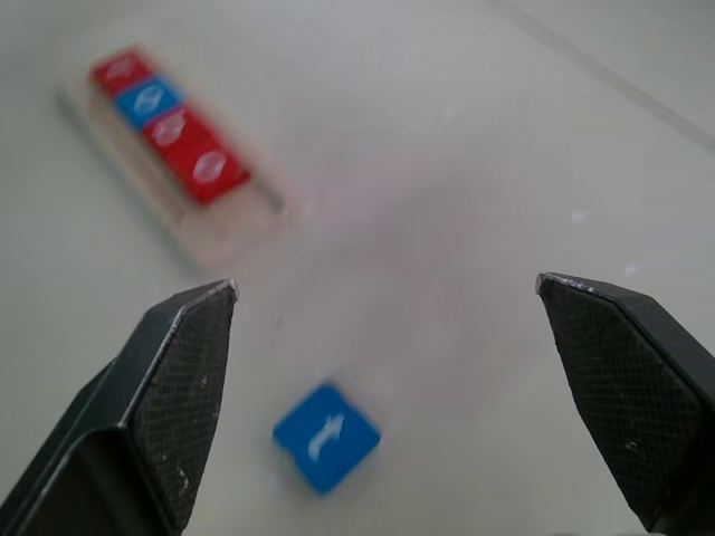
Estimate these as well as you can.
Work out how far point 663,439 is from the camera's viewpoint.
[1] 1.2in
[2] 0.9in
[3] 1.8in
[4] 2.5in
4
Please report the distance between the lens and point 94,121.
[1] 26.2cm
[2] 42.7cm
1
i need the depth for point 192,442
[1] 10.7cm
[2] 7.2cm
2
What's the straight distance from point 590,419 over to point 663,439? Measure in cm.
2.0cm.
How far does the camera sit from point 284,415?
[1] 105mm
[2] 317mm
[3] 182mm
3
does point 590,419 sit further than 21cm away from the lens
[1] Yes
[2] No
2
